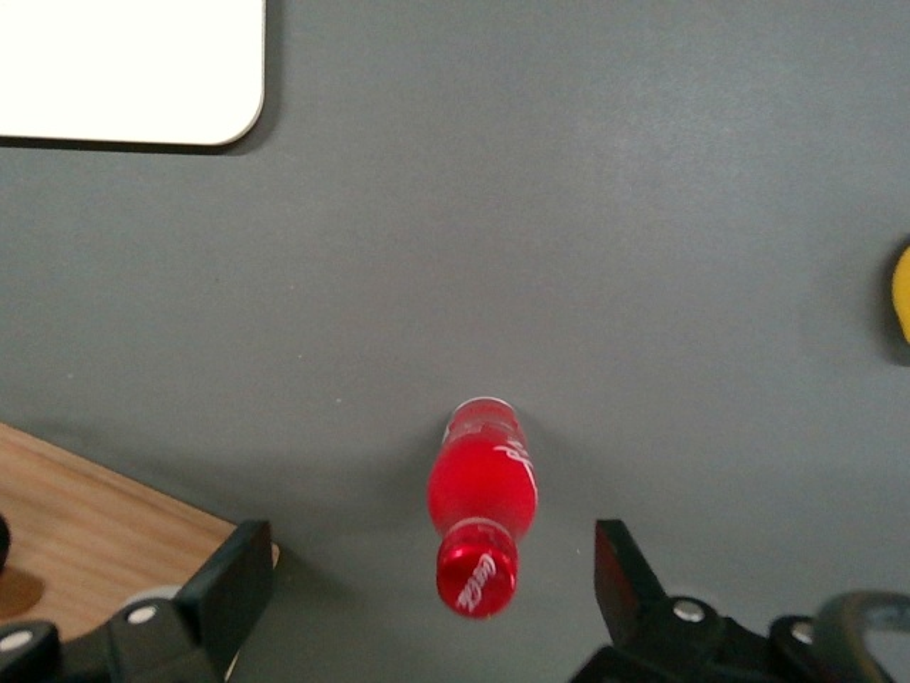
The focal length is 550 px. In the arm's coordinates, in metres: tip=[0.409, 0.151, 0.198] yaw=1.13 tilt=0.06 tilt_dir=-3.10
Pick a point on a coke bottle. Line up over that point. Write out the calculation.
Coke bottle: at (484, 491)
Where the gripper would land: (457, 398)
Error right in the image ~ 0.016 m
Error up in the image ~ -0.015 m
Image right, in the arm's axes = (cos(yaw), sin(yaw)) = (cos(1.13), sin(1.13)) = (0.427, 0.904)
Image up, in the arm's axes = (-sin(yaw), cos(yaw)) = (-0.904, 0.427)
Move = error right * image right + error up * image up = 0.016 * (0.427, 0.904) + (-0.015) * (-0.904, 0.427) = (0.020, 0.008) m
Goal = tip + move = (0.409, 0.151) + (0.020, 0.008) = (0.429, 0.159) m
Length of the move = sqrt(0.020**2 + 0.008**2) = 0.022 m
Lined up already (within 0.02 m)? 0.022 >= 0.02, so no
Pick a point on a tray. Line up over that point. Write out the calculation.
Tray: at (128, 71)
Where the gripper would land: (457, 398)
Error right in the image ~ -0.204 m
Error up in the image ~ 0.212 m
Image right, in the arm's axes = (cos(yaw), sin(yaw)) = (cos(1.13), sin(1.13)) = (0.427, 0.904)
Image up, in the arm's axes = (-sin(yaw), cos(yaw)) = (-0.904, 0.427)
Move = error right * image right + error up * image up = -0.204 * (0.427, 0.904) + 0.212 * (-0.904, 0.427) = (-0.279, -0.094) m
Goal = tip + move = (0.409, 0.151) + (-0.279, -0.094) = (0.130, 0.057) m
Length of the move = sqrt((-0.279)**2 + (-0.094)**2) = 0.294 m
Lined up already (within 0.02 m)? 0.294 >= 0.02, so no
